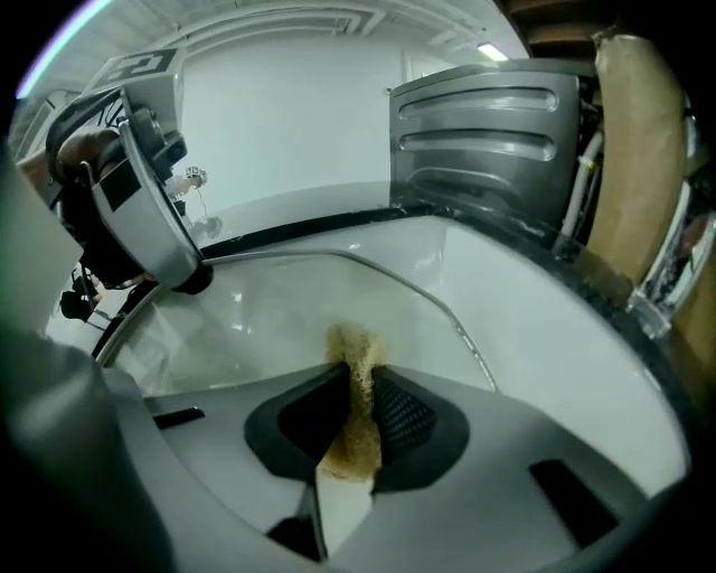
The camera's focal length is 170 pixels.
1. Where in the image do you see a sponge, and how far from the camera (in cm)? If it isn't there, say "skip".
[355, 386], 10cm
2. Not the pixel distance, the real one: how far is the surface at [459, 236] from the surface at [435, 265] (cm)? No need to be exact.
4
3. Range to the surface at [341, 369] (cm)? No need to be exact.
10
